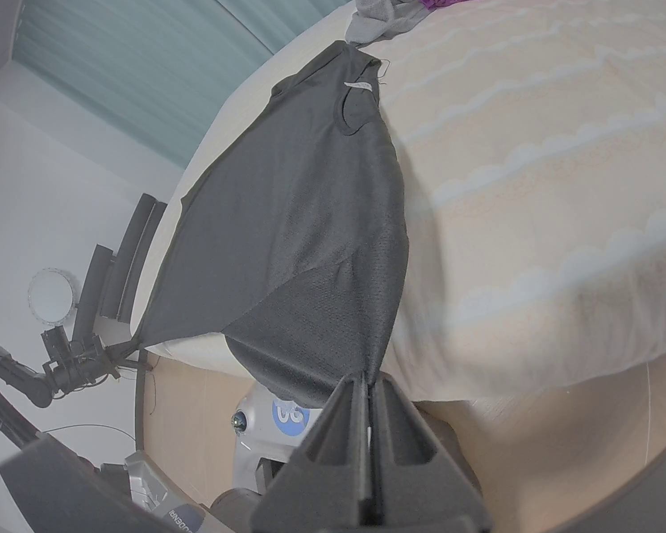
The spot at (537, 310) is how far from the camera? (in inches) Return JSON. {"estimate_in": 3.5}
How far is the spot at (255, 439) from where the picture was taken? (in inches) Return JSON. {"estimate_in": 15.4}
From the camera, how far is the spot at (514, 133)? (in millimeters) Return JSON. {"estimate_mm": 115}
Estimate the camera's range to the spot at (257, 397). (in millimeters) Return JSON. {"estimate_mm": 430}
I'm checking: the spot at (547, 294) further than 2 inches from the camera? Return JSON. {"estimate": true}
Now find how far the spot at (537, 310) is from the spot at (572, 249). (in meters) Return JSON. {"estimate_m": 0.037}
